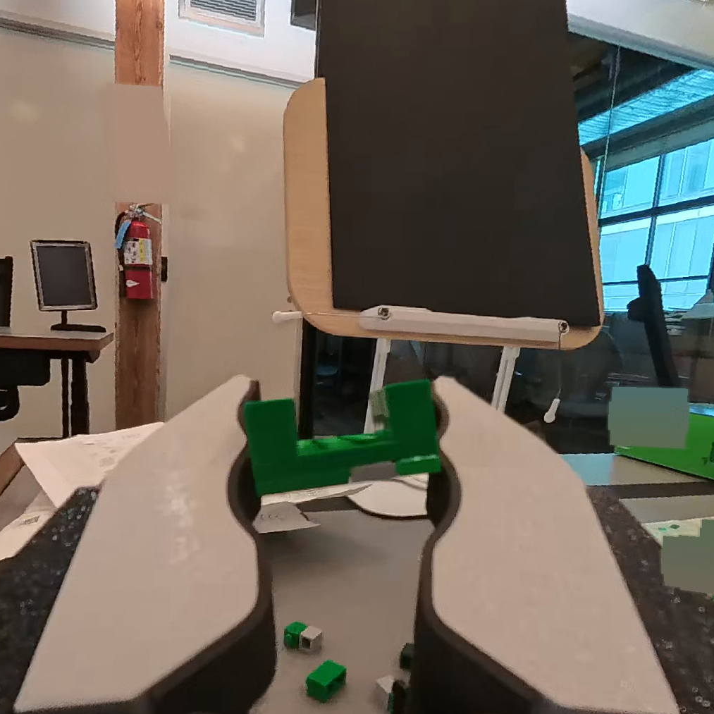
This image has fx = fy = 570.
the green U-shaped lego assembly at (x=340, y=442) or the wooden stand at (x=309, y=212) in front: green U-shaped lego assembly
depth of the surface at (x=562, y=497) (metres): 0.090
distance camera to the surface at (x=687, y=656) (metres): 0.065
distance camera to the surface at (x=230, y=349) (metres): 3.903
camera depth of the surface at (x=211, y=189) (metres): 3.767
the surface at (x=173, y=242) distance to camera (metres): 3.705
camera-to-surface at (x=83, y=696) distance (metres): 0.058
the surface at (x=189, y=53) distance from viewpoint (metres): 3.590
